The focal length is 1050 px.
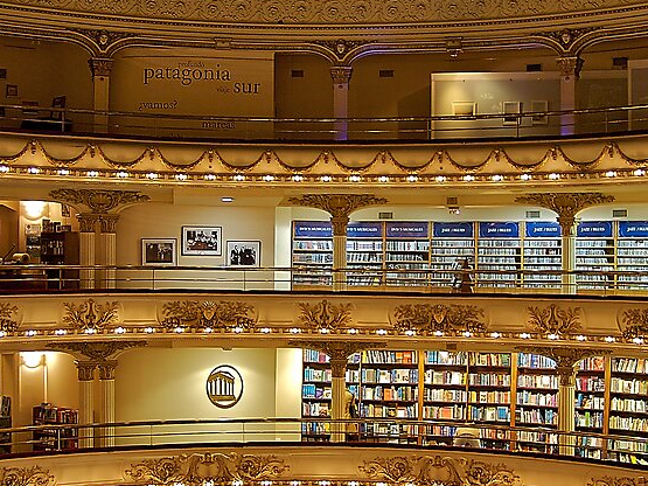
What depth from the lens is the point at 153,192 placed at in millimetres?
18870

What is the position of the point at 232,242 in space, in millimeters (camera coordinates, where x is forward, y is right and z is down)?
(20054, -1724, -14)

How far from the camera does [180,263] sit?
1983 centimetres

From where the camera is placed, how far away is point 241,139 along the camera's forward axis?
1846 cm

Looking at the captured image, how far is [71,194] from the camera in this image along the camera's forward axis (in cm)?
1825

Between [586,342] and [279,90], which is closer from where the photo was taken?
[586,342]

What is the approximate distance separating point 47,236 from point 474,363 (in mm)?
8540

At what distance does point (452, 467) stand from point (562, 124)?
20.8ft

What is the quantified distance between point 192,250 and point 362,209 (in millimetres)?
3319

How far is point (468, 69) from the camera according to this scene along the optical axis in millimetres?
20145

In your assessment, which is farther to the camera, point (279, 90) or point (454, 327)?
point (279, 90)

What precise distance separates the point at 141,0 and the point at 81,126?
262 centimetres

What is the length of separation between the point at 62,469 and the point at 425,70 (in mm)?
9818

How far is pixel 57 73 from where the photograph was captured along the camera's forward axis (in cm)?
2025

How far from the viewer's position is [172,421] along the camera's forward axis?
58.1 feet

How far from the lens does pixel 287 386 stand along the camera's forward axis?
1943 cm

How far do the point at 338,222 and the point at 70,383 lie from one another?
19.6 ft

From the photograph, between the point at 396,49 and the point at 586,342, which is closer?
the point at 586,342

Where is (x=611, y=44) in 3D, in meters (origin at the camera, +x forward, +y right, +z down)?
(18.98, 5.29, -3.64)

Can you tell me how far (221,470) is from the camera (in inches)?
670

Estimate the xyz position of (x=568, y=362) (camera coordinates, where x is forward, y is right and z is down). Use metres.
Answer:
(16.50, 3.88, 1.90)
